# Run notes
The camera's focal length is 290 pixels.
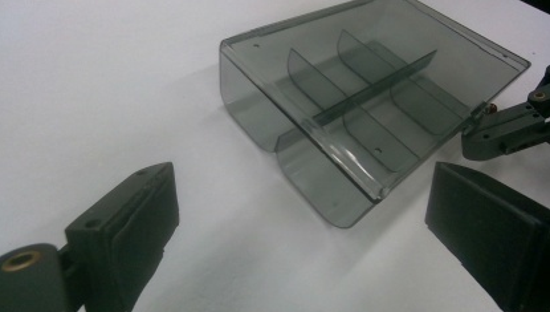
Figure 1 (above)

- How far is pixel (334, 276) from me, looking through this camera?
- 5.8 in
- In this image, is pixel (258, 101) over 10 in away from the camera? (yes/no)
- no
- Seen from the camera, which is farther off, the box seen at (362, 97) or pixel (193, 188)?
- the box seen at (362, 97)
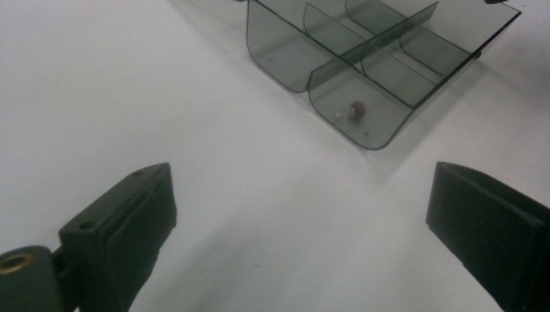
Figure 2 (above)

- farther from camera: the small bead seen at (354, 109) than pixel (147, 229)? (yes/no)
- yes
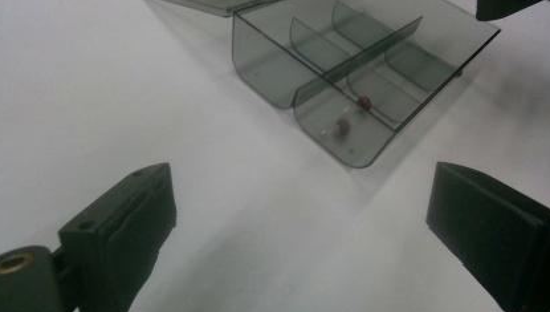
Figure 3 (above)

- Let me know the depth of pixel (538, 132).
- 9.3 in
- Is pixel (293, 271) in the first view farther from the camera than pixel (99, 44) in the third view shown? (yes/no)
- no
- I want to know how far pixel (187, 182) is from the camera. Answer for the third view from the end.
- 6.5 in
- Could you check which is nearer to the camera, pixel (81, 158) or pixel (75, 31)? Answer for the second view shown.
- pixel (81, 158)
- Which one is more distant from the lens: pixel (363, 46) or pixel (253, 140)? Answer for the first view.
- pixel (363, 46)
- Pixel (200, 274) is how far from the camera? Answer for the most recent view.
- 5.1 in
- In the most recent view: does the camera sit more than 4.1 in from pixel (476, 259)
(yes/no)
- no
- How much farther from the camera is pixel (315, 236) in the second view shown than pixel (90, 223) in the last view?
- 3.2 in
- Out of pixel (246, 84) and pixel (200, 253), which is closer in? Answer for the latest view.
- pixel (200, 253)
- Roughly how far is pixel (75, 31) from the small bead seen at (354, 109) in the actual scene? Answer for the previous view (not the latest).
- 7.9 in
